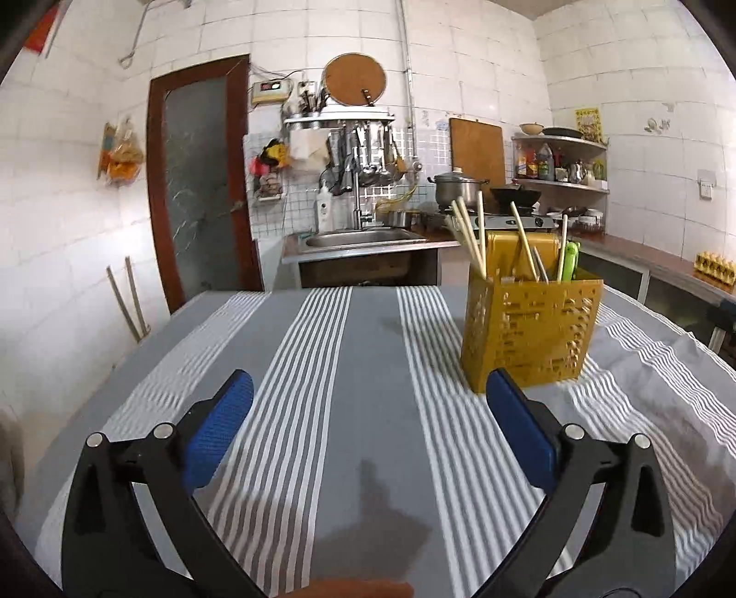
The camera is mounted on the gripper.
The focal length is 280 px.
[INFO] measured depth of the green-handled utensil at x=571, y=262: 11.5 in
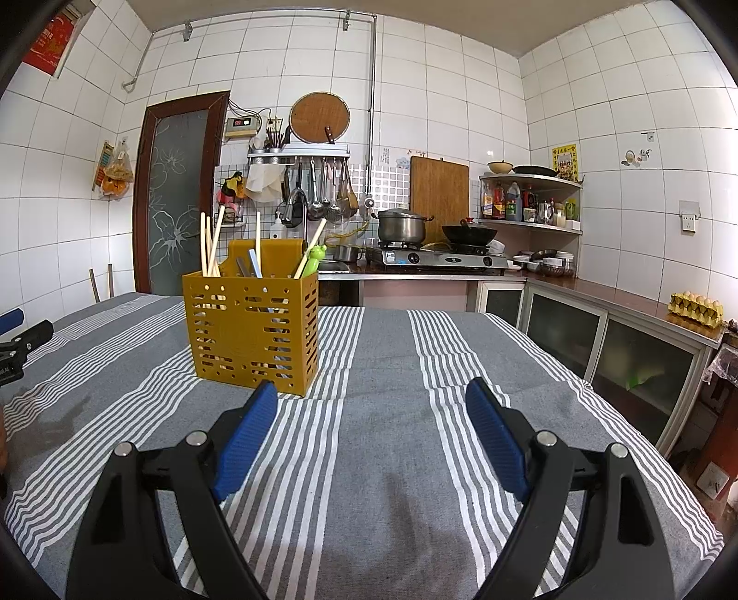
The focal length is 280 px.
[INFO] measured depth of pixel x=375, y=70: 56.7 in
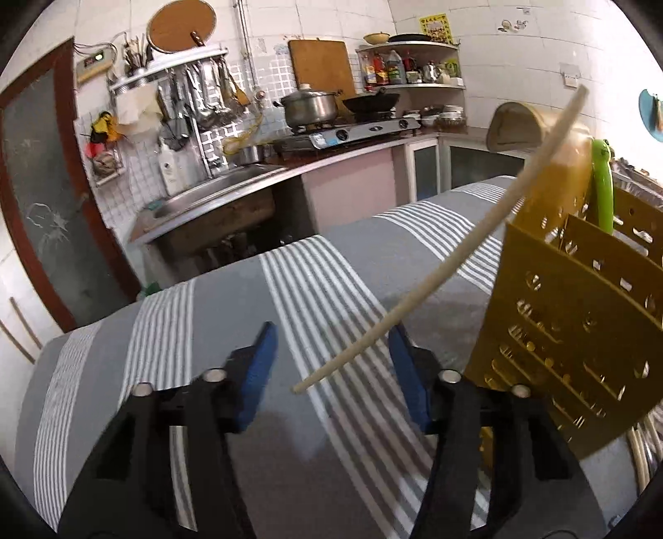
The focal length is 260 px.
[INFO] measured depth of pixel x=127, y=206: 36.4 in
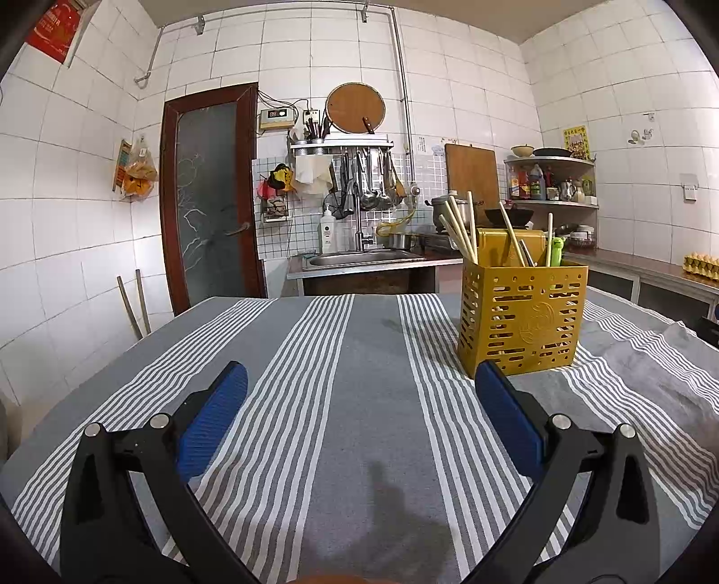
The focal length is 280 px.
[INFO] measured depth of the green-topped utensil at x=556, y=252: 12.2 in
